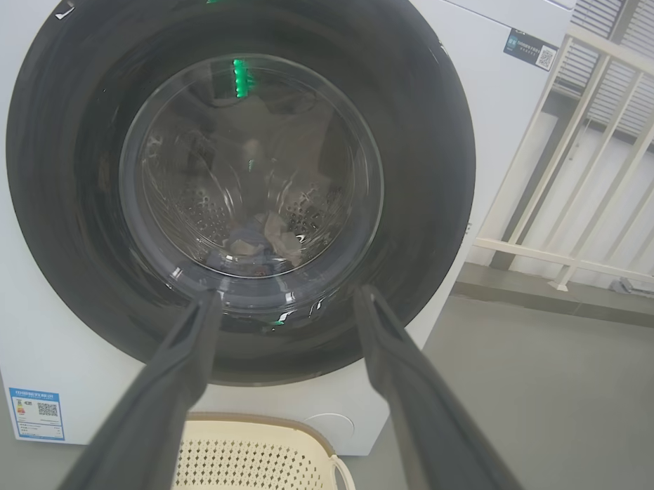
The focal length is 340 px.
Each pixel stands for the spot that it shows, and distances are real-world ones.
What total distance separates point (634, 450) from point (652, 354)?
0.83 metres

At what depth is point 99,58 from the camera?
284 mm

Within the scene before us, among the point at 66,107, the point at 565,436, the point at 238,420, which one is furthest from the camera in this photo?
the point at 565,436

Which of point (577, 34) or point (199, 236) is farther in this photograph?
point (577, 34)

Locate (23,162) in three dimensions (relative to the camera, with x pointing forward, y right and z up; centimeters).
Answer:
(29.2, -28.2, 7.8)

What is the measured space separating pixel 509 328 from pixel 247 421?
1215mm

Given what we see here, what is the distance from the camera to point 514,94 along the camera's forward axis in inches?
15.86

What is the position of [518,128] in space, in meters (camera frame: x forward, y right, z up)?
(0.419, 0.224, 0.136)

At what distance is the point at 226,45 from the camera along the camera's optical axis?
1.040 ft

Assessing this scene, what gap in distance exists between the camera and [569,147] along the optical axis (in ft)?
5.04

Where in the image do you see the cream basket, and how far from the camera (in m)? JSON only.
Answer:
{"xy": [251, 455], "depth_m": 0.509}

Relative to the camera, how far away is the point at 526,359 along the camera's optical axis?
46.24 inches

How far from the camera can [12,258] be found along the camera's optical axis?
35.1cm

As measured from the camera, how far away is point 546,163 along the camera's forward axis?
1.60 m

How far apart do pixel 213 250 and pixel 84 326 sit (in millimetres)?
191

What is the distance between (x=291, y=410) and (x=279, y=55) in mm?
491

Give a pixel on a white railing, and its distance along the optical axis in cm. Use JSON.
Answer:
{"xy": [620, 166], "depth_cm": 159.3}

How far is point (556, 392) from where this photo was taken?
3.426 ft

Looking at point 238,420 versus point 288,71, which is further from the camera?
point 238,420
